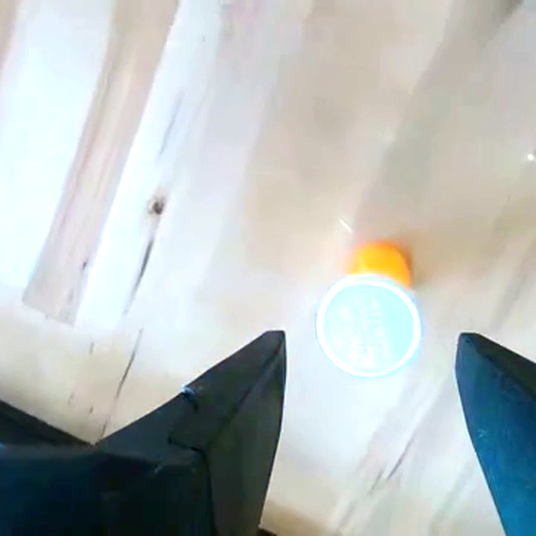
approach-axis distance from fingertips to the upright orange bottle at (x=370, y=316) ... 1.7 centimetres
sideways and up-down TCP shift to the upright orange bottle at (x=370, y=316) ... 0.2 centimetres to the left, 0.2 centimetres up
